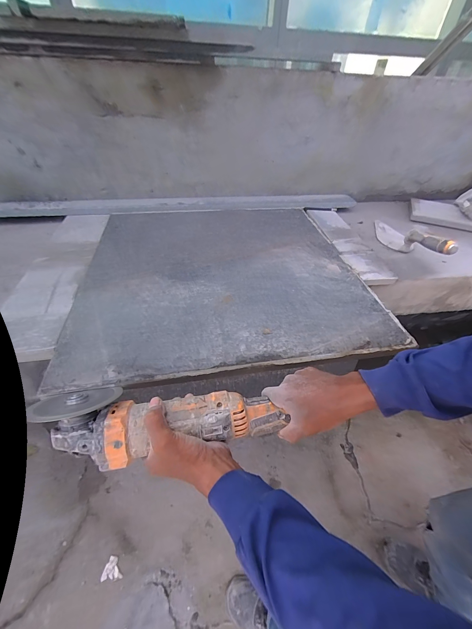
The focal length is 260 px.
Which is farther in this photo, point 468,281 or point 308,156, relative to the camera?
point 308,156

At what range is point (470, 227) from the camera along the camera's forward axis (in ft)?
2.722

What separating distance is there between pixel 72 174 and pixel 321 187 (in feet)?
2.666

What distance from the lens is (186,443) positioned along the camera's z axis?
0.299 metres

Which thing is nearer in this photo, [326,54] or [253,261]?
[253,261]

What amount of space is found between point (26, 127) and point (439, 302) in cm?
121.9

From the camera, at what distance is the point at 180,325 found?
0.460 m

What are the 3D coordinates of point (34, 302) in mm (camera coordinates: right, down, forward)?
(-393, -24, 497)

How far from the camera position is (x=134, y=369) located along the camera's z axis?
0.392m

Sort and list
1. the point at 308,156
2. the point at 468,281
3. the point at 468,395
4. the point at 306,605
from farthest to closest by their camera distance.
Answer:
1. the point at 308,156
2. the point at 468,281
3. the point at 468,395
4. the point at 306,605

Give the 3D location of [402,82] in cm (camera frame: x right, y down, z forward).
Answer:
(50.2, -70.1, 77.0)

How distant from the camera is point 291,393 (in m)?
0.339

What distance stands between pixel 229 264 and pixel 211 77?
1.725ft

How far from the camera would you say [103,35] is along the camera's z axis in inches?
23.37

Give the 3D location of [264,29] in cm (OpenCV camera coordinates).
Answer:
(19.6, -195.8, 175.0)

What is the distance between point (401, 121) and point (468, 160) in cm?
33.8

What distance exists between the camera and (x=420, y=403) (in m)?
0.299

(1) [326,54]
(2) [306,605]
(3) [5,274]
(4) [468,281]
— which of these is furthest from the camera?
(1) [326,54]

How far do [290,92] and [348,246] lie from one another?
481 mm

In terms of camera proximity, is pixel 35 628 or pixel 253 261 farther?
pixel 35 628

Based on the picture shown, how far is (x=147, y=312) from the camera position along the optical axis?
477mm

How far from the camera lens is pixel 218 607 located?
29.51 inches

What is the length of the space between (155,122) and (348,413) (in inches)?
33.58
